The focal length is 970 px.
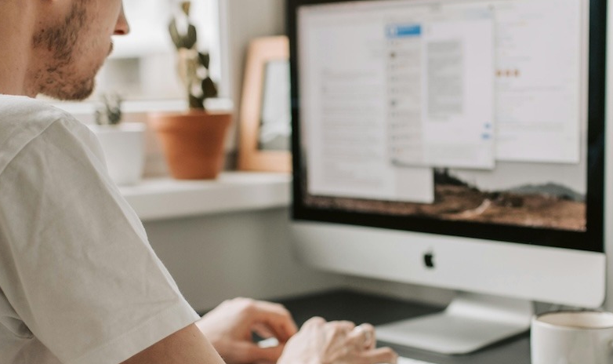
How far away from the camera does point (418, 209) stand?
1.47 m

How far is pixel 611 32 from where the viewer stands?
144 cm

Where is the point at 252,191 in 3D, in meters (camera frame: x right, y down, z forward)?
(-0.10, 0.02, 1.82)

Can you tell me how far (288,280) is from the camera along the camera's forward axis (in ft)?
6.38

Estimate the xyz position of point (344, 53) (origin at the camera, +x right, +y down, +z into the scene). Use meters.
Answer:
(0.06, -0.20, 1.54)

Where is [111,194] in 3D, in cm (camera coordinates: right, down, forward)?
(-16, 1, 82)

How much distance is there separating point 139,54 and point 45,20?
122 centimetres

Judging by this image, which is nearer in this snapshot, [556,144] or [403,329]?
[556,144]

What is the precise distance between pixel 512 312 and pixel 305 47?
544 millimetres

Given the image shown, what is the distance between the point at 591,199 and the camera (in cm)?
124

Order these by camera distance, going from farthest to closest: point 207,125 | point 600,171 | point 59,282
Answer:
point 207,125, point 600,171, point 59,282

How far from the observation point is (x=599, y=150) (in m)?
1.23

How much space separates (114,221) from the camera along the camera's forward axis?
2.65 feet

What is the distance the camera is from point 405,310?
1.70 meters

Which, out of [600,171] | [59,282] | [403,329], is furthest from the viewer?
[403,329]

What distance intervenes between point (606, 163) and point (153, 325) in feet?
2.38

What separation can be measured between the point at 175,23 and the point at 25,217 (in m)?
1.09

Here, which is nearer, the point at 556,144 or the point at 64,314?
the point at 64,314

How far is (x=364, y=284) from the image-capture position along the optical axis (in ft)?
6.17

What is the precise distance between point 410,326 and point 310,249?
241 mm

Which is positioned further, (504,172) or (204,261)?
(204,261)

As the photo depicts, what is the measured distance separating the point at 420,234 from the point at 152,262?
72 centimetres

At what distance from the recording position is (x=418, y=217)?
4.82 feet
